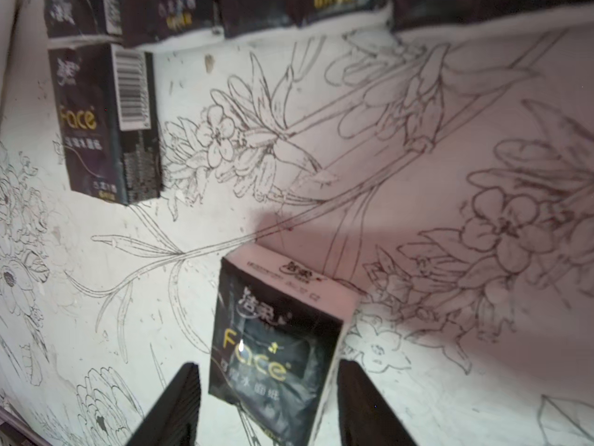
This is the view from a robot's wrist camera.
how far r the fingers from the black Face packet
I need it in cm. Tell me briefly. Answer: The black Face packet is located 1.2 cm from the end effector's fingertips.
